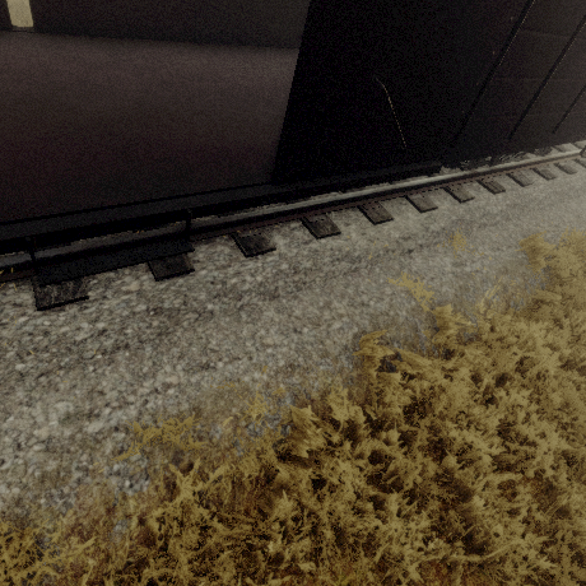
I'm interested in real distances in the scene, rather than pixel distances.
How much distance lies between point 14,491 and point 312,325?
280 centimetres

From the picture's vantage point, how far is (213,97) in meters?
4.60

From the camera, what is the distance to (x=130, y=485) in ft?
11.2

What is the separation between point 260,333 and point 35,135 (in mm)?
2688

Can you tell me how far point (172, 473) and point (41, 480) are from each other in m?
0.91

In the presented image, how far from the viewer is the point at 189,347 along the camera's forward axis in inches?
162

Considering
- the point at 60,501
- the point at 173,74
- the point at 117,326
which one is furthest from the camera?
the point at 173,74

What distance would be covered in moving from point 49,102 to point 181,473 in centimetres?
353

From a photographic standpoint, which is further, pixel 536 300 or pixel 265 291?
pixel 536 300

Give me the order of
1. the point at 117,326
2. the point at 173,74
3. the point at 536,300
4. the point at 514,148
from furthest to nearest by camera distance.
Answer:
the point at 536,300
the point at 514,148
the point at 173,74
the point at 117,326

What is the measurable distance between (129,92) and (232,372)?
123 inches

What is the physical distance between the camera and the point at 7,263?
382 centimetres

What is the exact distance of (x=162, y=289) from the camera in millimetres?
4280

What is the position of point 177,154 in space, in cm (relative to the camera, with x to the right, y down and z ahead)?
(-105, -128, 370)

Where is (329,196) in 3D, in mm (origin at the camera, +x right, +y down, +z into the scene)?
(525, -1380, 5632)

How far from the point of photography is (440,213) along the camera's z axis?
6.44 metres

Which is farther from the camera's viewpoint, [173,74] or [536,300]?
[536,300]

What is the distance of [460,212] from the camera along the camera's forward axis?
664cm

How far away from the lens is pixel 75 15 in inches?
187

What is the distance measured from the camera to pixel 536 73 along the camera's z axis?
183 inches

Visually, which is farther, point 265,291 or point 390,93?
point 265,291

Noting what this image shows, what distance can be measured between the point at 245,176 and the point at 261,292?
1432mm

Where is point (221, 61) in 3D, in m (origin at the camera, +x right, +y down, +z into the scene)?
(-0.98, -3.18, 5.35)
